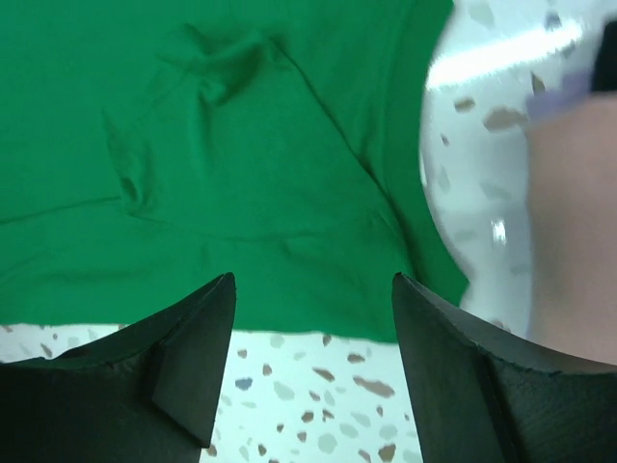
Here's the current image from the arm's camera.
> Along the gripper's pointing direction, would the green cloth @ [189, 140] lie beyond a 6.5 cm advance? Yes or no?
Yes.
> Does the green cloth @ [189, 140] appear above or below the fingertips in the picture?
Above.
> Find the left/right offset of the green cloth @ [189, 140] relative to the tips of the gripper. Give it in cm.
Left by 9 cm.
